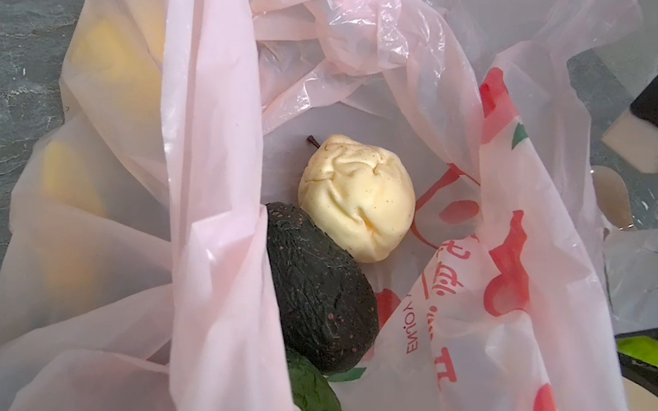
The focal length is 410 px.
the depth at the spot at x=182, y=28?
8.1 cm.
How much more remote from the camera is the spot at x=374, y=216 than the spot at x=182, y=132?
14.5 cm.
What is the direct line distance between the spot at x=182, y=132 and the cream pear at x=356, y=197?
14.9 cm.
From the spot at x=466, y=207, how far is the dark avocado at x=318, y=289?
9.6 cm.
